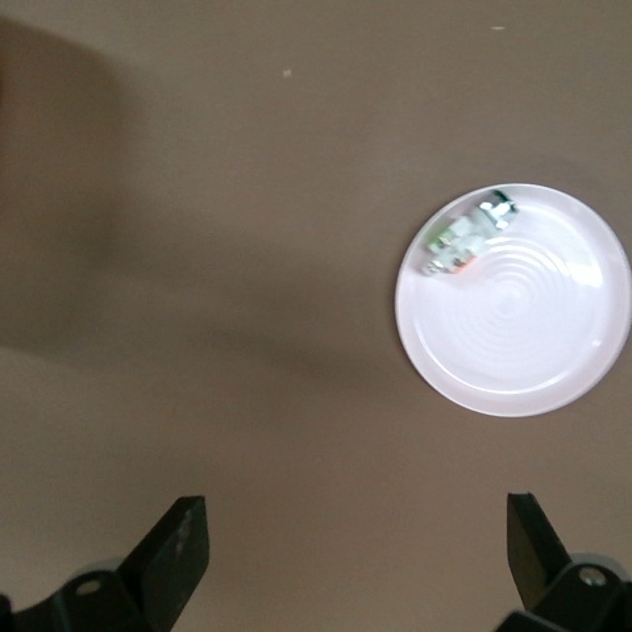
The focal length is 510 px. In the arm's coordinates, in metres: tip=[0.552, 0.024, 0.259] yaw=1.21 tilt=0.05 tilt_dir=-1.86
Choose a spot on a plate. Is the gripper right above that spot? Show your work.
Plate: pixel (514, 335)
Where the gripper would land: (388, 352)
Error right in the image ≈ 0.104 m
Error up in the image ≈ 0.014 m
Image right, in the arm's axes = (cos(yaw), sin(yaw)) = (cos(1.21), sin(1.21)) = (0.353, 0.936)
Image up, in the arm's axes = (-sin(yaw), cos(yaw)) = (-0.936, 0.353)
Move = error right × image right + error up × image up = 0.104 × (0.353, 0.936) + 0.014 × (-0.936, 0.353) = (0.024, 0.102) m
Target = tip + move = (0.552, 0.024) + (0.024, 0.102) = (0.576, 0.126) m
Length of the move = √(0.024² + 0.102²) = 0.105 m
Lined up (within 0.02 m)? 0.105 ≥ 0.02, so no
